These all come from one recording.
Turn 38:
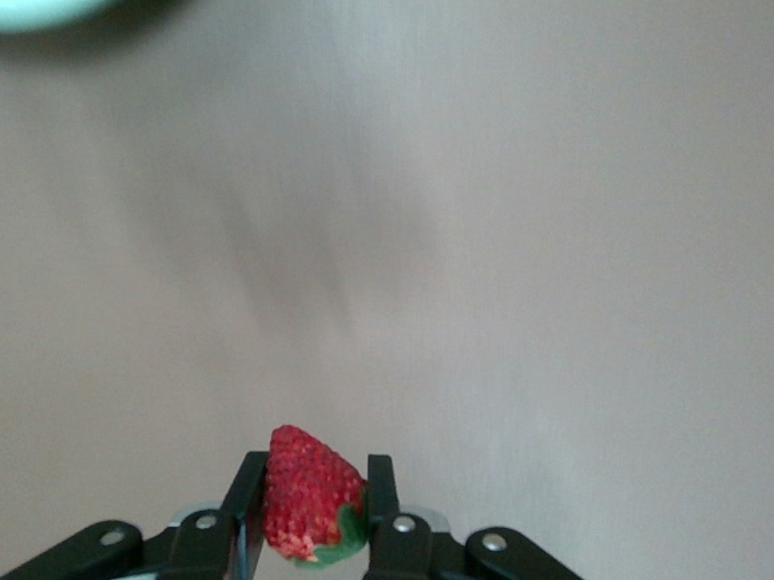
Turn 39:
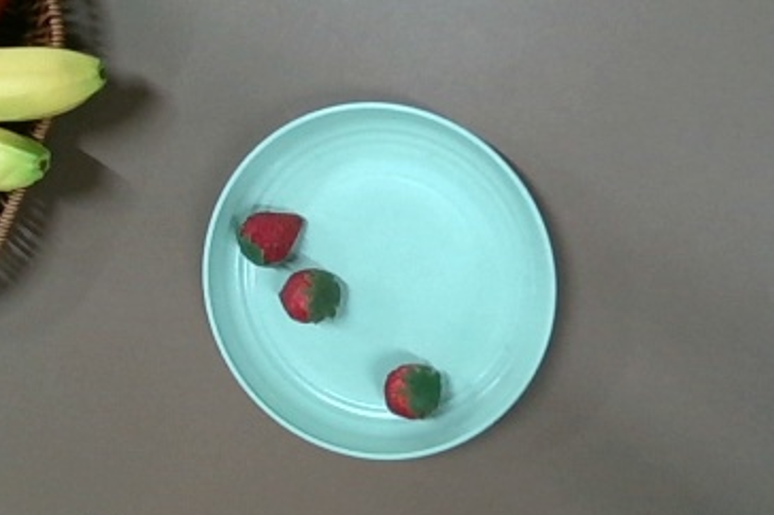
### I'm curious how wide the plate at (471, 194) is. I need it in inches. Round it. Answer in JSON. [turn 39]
{"estimate_in": 8}

